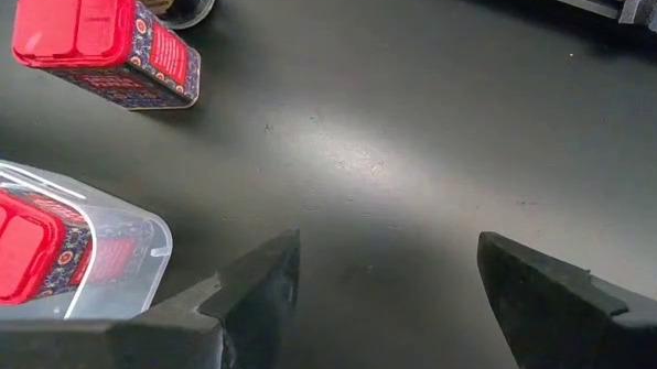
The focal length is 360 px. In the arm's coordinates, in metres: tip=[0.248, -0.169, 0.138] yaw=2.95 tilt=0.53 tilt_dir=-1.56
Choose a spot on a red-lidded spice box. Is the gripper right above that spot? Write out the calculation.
Red-lidded spice box: pixel (92, 38)
Spot straight below the gripper: (392, 242)
Gap right in the image ≈ -0.162 m
Gap up in the image ≈ 0.109 m
Image right, in the arm's axes = (cos(yaw), sin(yaw)) = (cos(2.95), sin(2.95)) = (-0.982, 0.190)
Image up, in the arm's axes = (-sin(yaw), cos(yaw)) = (-0.190, -0.982)
Move = gap right × image right + gap up × image up = -0.162 × (-0.982, 0.190) + 0.109 × (-0.190, -0.982) = (0.138, -0.138) m
New position = tip + move = (0.248, -0.169) + (0.138, -0.138) = (0.386, -0.307) m
Distance to move = √(0.138² + (-0.138)²) = 0.195 m
Lined up (within 0.02 m)? 0.195 ≥ 0.02, so no
